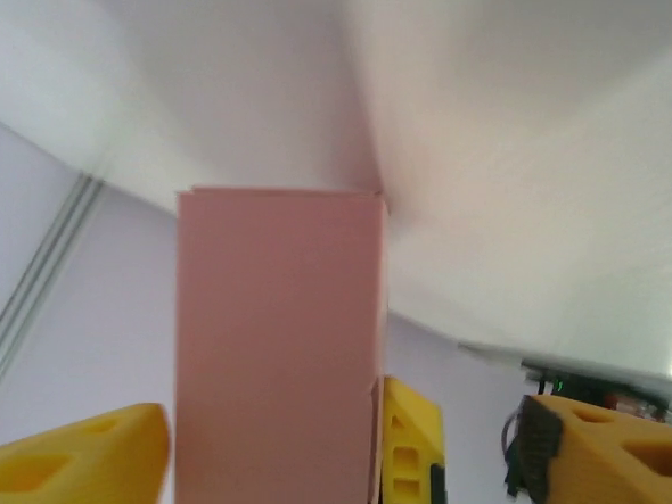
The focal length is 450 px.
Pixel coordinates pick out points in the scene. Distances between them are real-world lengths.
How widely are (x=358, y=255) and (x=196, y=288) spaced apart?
35 mm

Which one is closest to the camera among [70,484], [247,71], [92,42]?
[70,484]

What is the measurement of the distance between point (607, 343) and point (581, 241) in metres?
0.140

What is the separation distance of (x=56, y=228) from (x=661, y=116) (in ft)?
2.672

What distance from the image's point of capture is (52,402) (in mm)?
708

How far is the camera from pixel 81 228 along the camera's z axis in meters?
0.734

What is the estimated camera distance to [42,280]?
2.337 ft

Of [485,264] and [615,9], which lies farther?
[485,264]

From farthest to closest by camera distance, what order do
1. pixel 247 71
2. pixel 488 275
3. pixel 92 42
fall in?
pixel 488 275 > pixel 92 42 > pixel 247 71

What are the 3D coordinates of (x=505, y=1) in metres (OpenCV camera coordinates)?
(0.027, -0.041, 0.071)

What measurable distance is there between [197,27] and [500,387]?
2.612ft

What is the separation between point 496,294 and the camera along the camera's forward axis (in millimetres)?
262

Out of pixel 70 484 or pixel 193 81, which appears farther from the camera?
pixel 193 81

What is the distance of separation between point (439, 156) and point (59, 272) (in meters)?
0.764

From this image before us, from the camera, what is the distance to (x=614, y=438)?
0.071 meters

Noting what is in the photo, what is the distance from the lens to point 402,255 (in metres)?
0.272

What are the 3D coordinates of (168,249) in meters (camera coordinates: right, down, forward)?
(-0.286, -0.004, 0.762)

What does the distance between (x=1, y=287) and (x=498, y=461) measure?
86.0 cm

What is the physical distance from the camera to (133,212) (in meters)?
0.757

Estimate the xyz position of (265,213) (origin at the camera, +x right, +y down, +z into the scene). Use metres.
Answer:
(-0.015, -0.008, 0.094)

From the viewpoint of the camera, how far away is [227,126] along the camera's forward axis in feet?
0.638

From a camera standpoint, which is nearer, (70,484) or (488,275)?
(70,484)

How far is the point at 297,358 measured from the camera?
9.6 centimetres
